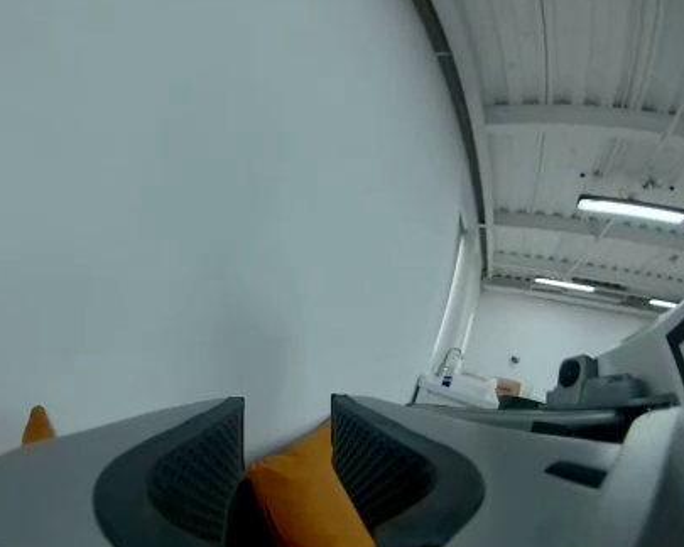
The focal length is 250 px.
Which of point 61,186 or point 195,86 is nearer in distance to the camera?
point 61,186

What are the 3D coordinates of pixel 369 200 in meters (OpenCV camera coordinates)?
(0.079, -0.207, 0.712)

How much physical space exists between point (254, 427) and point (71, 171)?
528 mm

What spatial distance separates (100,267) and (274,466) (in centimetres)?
44.7

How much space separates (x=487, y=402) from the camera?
1372mm

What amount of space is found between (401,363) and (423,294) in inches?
14.73

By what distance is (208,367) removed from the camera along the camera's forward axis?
351mm

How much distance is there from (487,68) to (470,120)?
41.3 centimetres

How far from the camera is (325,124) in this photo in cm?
51.0

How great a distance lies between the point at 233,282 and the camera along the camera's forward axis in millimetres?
374

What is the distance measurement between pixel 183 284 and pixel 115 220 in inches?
4.86

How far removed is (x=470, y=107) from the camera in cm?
162.7

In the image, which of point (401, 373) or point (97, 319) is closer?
point (97, 319)

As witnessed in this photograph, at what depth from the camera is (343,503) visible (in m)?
0.453

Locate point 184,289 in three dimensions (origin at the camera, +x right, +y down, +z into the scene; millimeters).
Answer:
(-214, 23, 306)

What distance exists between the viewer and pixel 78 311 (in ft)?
0.624

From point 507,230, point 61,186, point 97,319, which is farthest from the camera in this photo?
point 507,230

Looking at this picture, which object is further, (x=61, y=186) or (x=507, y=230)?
(x=507, y=230)

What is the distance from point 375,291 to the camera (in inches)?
32.64

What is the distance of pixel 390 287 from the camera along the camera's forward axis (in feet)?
3.070

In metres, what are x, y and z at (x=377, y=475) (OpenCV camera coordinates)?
(0.015, 0.071, 0.078)

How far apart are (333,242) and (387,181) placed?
13.93 inches

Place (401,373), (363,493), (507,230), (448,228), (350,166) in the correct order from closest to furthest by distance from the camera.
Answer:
(363,493)
(350,166)
(401,373)
(448,228)
(507,230)
